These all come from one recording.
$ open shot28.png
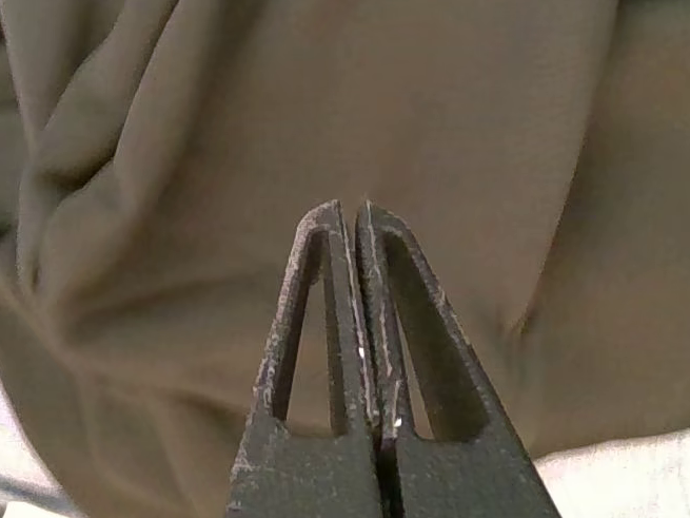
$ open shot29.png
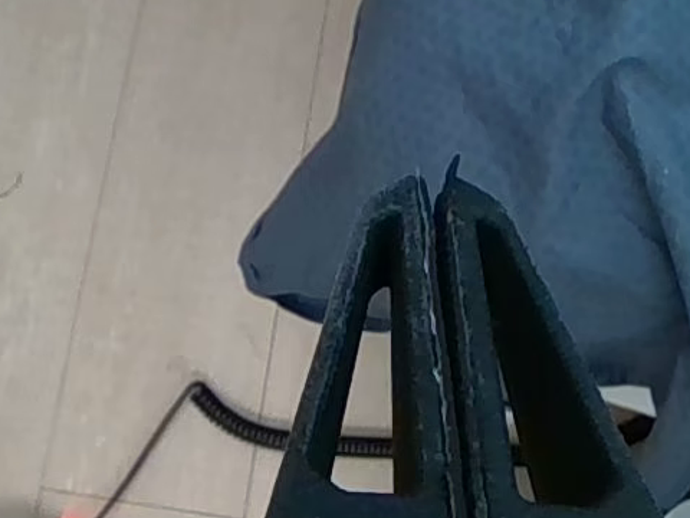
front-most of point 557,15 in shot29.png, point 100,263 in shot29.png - point 557,15 in shot29.png
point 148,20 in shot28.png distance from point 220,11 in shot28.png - 2.7cm
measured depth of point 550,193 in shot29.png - 37.8cm
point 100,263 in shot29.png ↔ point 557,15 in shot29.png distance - 53.7cm
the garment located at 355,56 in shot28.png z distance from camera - 22.6cm
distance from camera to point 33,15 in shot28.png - 24.6cm
